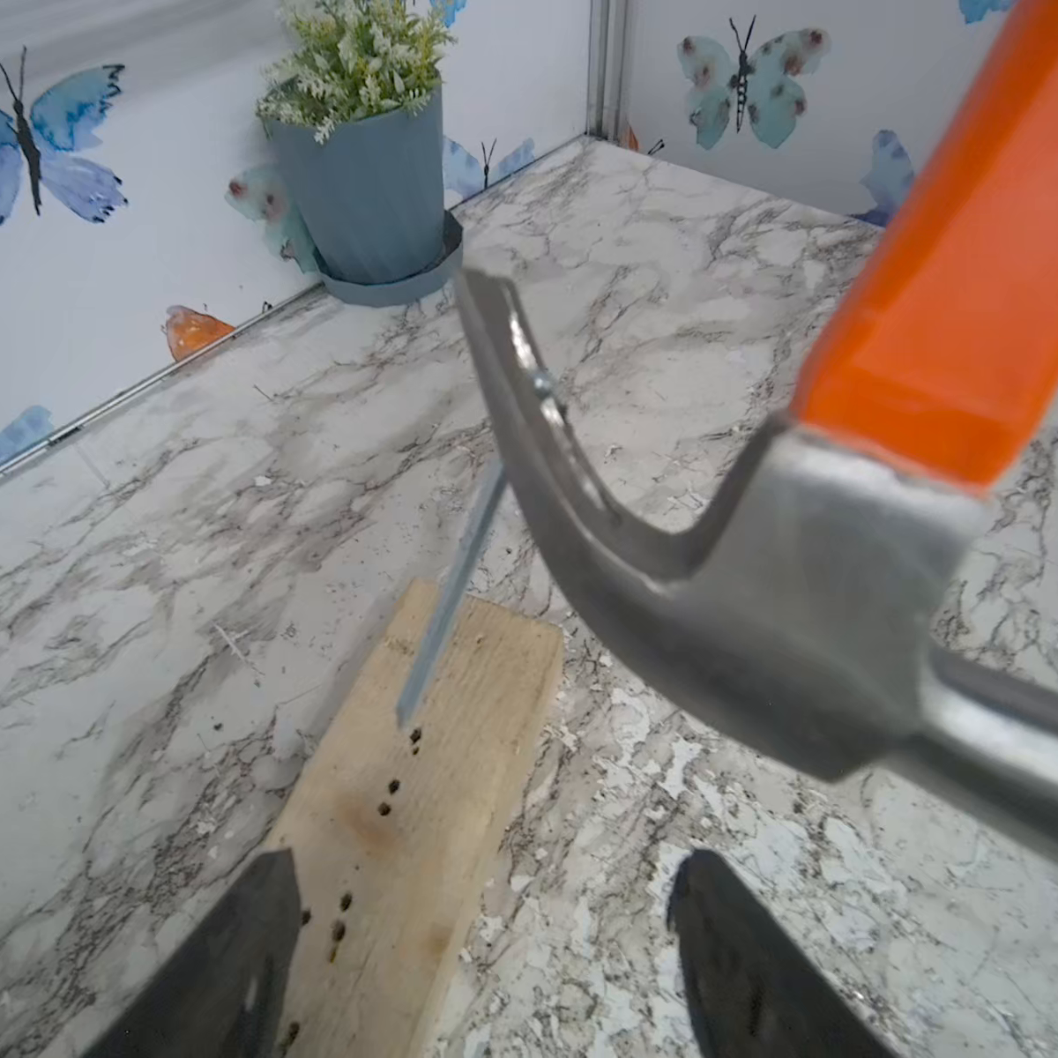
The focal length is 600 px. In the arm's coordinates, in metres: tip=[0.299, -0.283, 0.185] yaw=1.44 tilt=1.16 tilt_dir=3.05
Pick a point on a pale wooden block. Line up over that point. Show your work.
Pale wooden block: at (421, 805)
Spot straight below the gripper: (511, 984)
Offset right in the image ≈ -0.031 m
Offset up in the image ≈ 0.051 m
Image right, in the arm's axes = (cos(yaw), sin(yaw)) = (cos(1.44), sin(1.44)) = (0.130, 0.991)
Image up, in the arm's axes = (-sin(yaw), cos(yaw)) = (-0.991, 0.130)
Move = offset right × image right + offset up × image up = -0.031 × (0.130, 0.991) + 0.051 × (-0.991, 0.130) = (-0.055, -0.024) m
New position = tip + move = (0.299, -0.283) + (-0.055, -0.024) = (0.244, -0.307) m
Distance to move = √((-0.055)² + (-0.024)²) = 0.060 m
Lined up already (within 0.02 m)? 0.060 ≥ 0.02, so no
